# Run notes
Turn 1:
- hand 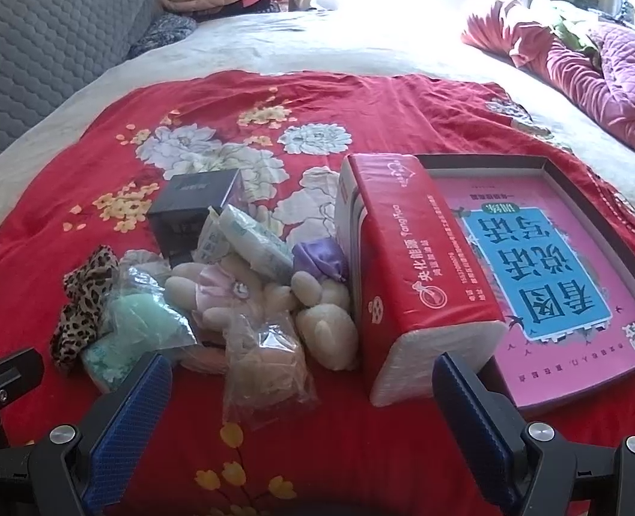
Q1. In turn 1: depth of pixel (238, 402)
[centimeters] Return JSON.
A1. {"answer_cm": 20.8}

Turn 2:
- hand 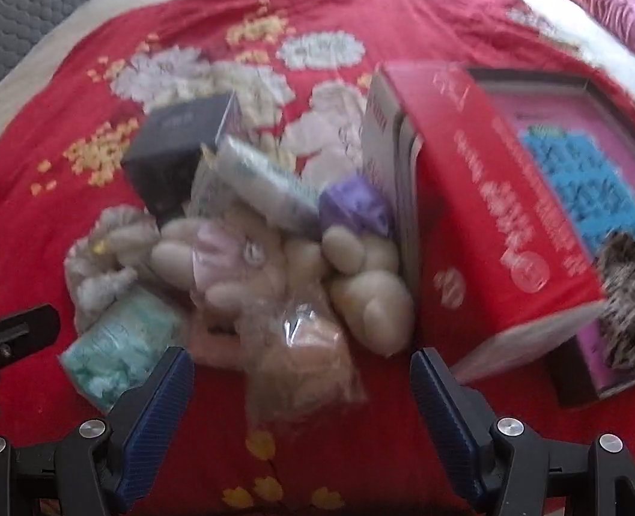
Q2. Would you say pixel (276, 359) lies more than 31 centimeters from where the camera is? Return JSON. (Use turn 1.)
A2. {"answer": false}

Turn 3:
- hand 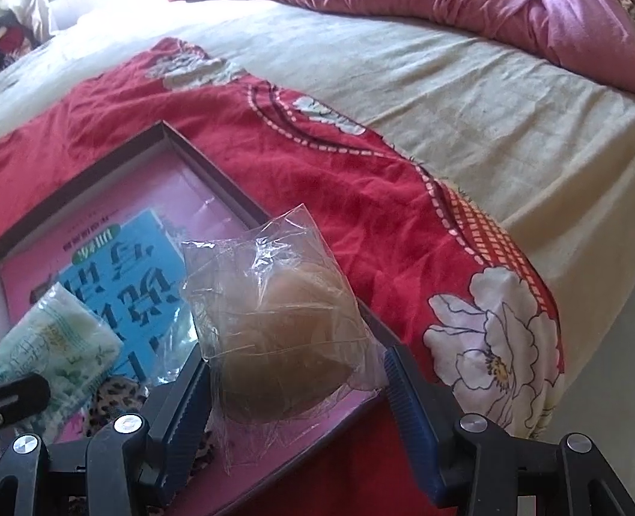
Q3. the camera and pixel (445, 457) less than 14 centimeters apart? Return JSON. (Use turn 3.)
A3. {"answer": true}

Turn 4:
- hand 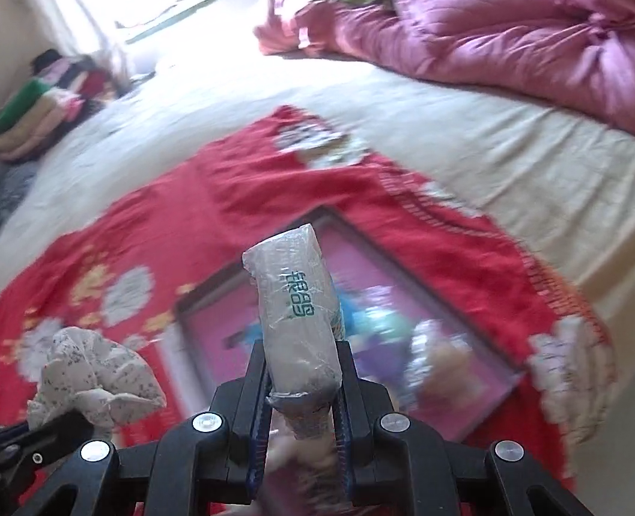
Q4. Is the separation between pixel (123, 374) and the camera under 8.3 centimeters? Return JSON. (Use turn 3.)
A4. {"answer": false}

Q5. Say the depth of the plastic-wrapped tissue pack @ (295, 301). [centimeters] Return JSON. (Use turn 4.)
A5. {"answer_cm": 11.0}

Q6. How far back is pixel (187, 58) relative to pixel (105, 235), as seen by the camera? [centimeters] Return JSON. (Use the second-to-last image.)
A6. {"answer_cm": 22.6}

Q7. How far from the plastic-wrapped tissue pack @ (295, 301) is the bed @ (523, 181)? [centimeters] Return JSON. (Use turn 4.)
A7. {"answer_cm": 41.9}

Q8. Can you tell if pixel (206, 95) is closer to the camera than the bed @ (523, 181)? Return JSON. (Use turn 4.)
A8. {"answer": false}

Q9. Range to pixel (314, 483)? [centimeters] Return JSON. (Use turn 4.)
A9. {"answer_cm": 24.0}

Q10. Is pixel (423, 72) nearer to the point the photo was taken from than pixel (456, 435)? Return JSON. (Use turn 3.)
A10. {"answer": false}

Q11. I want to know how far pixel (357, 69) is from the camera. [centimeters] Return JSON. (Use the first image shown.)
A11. {"answer_cm": 78.4}

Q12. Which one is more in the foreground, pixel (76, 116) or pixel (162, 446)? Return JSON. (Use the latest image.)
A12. {"answer": "pixel (162, 446)"}

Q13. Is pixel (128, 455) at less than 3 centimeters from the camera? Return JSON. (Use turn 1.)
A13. {"answer": false}

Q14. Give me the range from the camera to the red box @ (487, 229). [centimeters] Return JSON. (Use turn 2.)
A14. {"answer_cm": 14.2}

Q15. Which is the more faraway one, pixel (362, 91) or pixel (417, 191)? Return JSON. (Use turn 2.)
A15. {"answer": "pixel (362, 91)"}

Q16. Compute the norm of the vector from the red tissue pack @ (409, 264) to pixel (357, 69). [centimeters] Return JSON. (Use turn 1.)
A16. {"answer_cm": 72.2}

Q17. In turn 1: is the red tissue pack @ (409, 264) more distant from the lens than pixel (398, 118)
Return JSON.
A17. {"answer": false}

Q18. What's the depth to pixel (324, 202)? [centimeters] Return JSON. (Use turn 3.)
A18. {"answer_cm": 25.9}

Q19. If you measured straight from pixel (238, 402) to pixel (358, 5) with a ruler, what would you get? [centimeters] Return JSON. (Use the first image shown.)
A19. {"answer_cm": 301.4}

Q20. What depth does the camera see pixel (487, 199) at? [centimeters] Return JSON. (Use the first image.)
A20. {"answer_cm": 39.6}

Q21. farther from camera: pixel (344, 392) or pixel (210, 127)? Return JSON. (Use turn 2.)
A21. {"answer": "pixel (210, 127)"}

